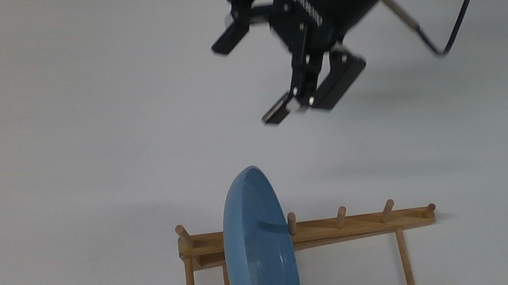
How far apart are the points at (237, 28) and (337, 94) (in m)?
0.119
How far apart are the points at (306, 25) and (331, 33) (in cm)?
2.2
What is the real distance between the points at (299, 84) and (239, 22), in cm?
9.3
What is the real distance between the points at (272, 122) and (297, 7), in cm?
10.4
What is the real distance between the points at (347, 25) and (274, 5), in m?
0.071
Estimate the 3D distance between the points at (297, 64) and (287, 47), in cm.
2.6
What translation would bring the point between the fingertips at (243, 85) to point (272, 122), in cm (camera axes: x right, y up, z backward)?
2.9, -3.3, 2.8
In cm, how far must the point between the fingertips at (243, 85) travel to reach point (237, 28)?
5.4
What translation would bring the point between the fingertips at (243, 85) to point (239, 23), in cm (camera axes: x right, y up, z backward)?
-0.3, 5.8, 0.1
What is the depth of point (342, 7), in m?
0.550
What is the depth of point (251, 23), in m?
0.630
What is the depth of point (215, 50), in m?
0.628
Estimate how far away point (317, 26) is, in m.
0.572
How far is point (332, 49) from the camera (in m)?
0.570
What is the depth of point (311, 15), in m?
0.576
